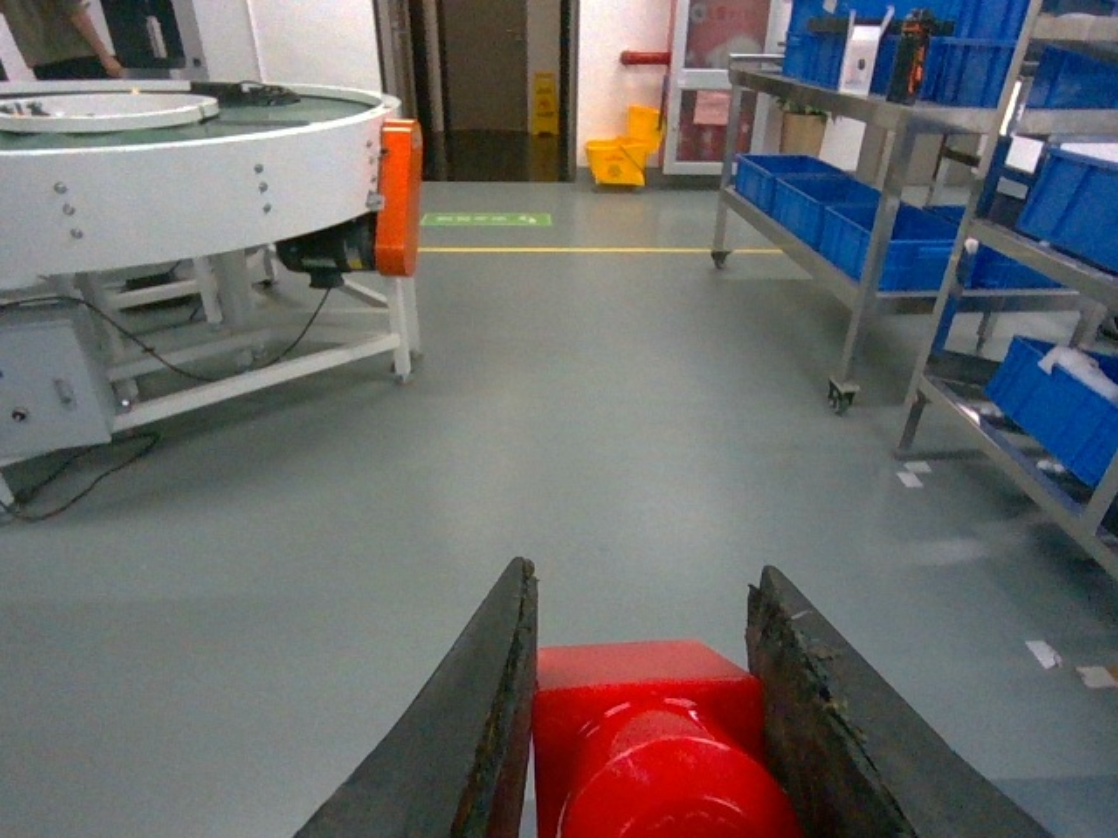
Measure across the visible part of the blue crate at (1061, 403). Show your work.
True span ≈ 15.8 cm
Edge pixels: (1033, 436), (1081, 382)
Apparent span = sqrt((1081 - 1033)^2 + (436 - 382)^2) = 72 px
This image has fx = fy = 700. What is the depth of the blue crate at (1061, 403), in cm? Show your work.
Depth = focal length * true span / apparent span = 700 * 15.8 / 72 = 153.6 cm
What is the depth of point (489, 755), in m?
0.07
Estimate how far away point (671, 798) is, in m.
0.07
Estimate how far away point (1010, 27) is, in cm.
186.3
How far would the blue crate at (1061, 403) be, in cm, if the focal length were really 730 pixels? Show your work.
Depth = focal length * true span / apparent span = 730 * 15.8 / 72 = 160.2 cm
